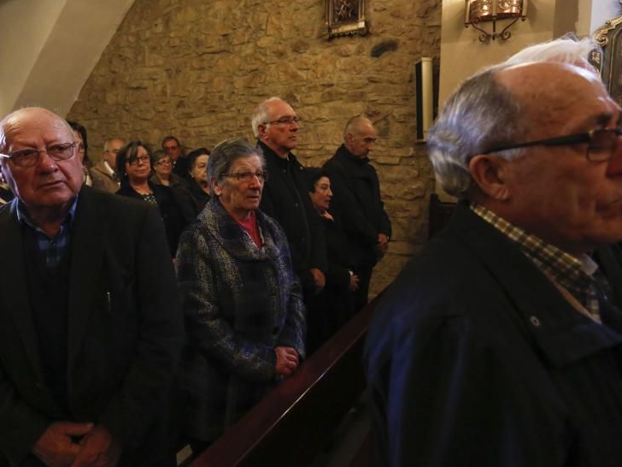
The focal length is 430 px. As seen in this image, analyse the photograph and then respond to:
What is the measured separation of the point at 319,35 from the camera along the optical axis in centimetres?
446

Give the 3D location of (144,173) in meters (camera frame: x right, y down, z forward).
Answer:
(-1.13, -0.41, 2.81)

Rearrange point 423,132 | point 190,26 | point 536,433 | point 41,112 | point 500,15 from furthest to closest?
point 190,26
point 423,132
point 500,15
point 41,112
point 536,433

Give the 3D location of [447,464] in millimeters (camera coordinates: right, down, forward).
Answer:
(198, 341, 681)

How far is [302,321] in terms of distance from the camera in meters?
1.83

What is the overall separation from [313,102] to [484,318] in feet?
13.7

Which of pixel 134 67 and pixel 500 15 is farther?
pixel 134 67

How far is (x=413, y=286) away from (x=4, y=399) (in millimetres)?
1155

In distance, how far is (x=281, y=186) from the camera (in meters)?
2.34

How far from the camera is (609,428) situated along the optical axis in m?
0.74

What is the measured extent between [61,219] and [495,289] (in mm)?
1171

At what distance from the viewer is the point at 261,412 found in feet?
3.88

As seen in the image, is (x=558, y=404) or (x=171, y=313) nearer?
(x=558, y=404)

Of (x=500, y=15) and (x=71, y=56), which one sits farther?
(x=71, y=56)

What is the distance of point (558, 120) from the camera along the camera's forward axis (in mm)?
787

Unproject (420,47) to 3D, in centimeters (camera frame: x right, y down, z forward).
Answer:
(100, -172, 403)

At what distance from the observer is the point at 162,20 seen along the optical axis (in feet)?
17.6

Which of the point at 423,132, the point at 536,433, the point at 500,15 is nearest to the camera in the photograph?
the point at 536,433

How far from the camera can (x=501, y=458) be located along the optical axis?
26.8 inches

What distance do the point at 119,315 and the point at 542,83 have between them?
3.86 feet

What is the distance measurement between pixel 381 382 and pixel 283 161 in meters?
1.80

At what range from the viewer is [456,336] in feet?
2.29

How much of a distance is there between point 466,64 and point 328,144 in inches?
60.1
